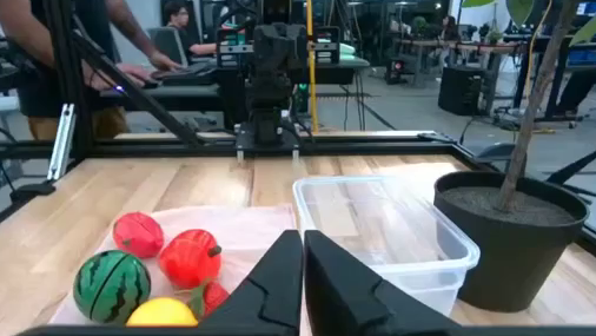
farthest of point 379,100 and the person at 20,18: point 379,100
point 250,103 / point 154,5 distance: 425.2cm
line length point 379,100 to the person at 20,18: 475.7cm
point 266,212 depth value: 52.5cm
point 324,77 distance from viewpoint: 114.3cm
